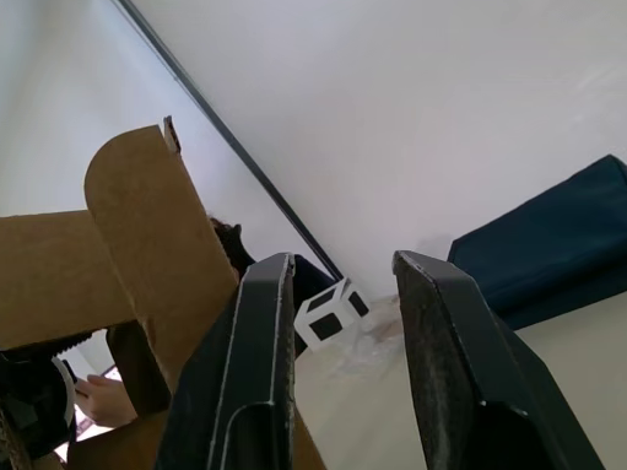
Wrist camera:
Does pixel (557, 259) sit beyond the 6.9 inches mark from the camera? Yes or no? yes
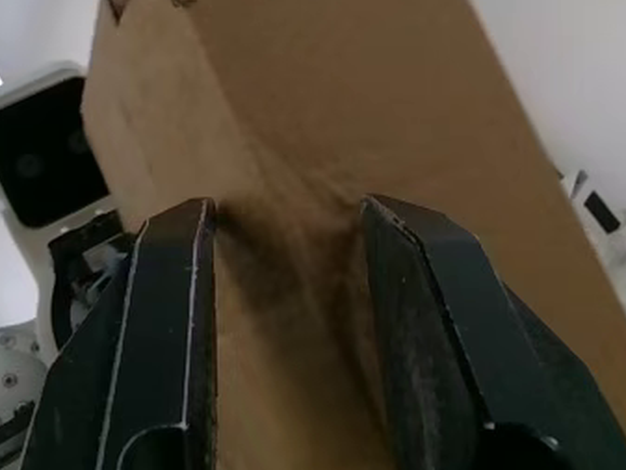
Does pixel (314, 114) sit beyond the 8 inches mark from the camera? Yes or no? no
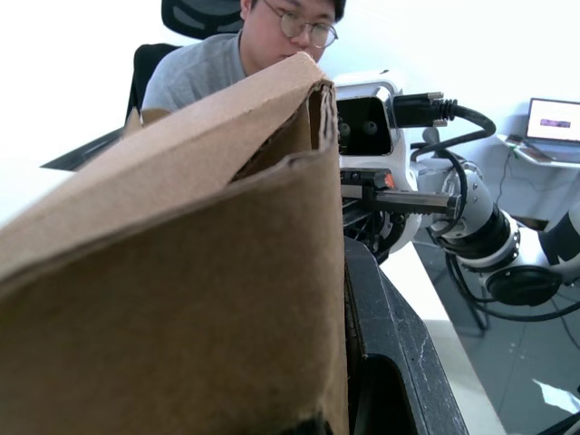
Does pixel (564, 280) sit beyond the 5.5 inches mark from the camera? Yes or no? yes
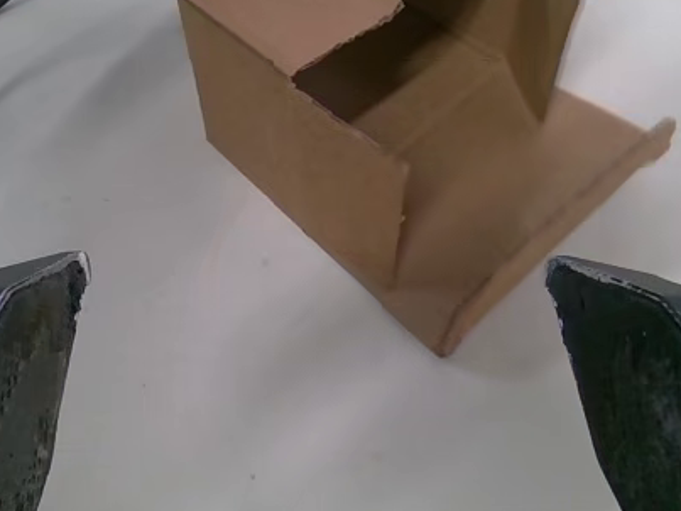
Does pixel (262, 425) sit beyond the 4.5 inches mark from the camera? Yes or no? yes
